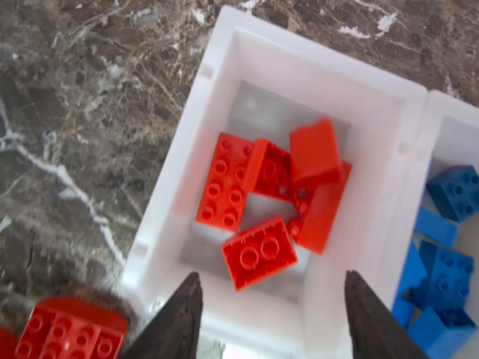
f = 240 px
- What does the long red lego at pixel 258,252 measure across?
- Something like 4.8 cm.
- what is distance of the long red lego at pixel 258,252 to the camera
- Somewhere near 17.7 cm.
